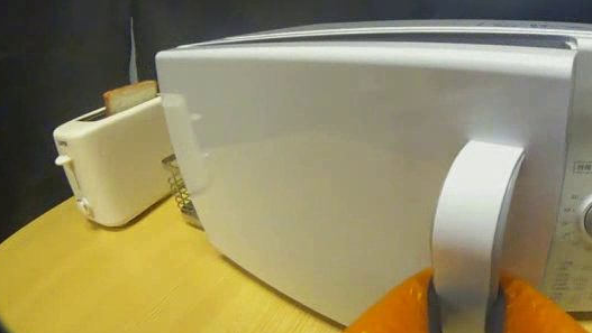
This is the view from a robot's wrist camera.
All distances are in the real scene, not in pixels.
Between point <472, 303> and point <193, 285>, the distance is 33.0 cm.
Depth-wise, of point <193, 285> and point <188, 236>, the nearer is point <193, 285>.
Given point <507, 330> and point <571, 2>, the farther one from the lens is point <571, 2>.
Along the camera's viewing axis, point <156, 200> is 56.7 cm out.
